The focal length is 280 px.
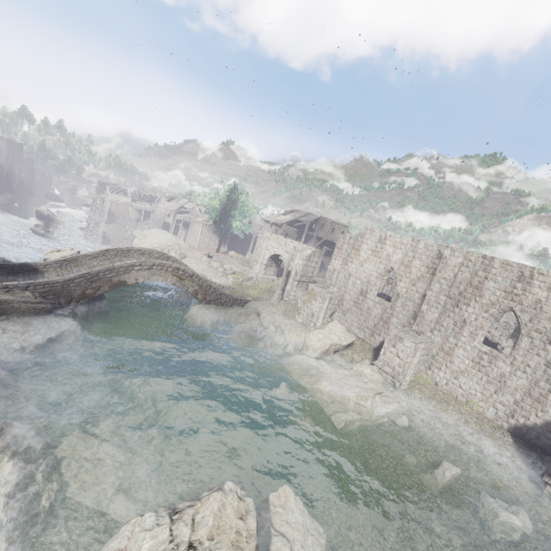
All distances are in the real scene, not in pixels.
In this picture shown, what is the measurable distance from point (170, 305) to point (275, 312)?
10.0 meters

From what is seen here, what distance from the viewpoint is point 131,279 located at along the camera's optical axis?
2030 cm

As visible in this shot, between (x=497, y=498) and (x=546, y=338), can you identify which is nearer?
(x=497, y=498)

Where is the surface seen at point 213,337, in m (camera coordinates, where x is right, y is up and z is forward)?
(-4.96, -5.03, 22.20)

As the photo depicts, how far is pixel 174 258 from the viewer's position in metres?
25.9

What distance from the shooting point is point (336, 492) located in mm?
11664

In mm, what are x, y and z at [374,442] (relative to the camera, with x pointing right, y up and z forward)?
(5264, -8896, 14711)

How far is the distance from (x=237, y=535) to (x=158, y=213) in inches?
2627

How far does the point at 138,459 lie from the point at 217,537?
6.18 metres

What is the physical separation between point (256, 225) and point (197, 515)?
60420 millimetres

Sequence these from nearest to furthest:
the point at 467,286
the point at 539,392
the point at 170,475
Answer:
the point at 170,475, the point at 539,392, the point at 467,286

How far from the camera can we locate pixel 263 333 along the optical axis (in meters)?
23.6

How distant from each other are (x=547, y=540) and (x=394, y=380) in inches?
361

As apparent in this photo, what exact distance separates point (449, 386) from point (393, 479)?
9540mm

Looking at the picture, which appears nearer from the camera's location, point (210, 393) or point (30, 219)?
point (210, 393)

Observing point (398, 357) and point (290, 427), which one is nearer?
point (290, 427)

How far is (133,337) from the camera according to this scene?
1925cm

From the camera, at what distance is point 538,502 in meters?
12.9

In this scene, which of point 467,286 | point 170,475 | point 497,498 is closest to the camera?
point 170,475

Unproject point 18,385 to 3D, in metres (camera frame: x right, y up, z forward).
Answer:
(-11.35, -4.85, 12.16)

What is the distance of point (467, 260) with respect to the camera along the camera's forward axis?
63.7ft

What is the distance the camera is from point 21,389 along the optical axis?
12.0 meters

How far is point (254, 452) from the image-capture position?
12773 mm
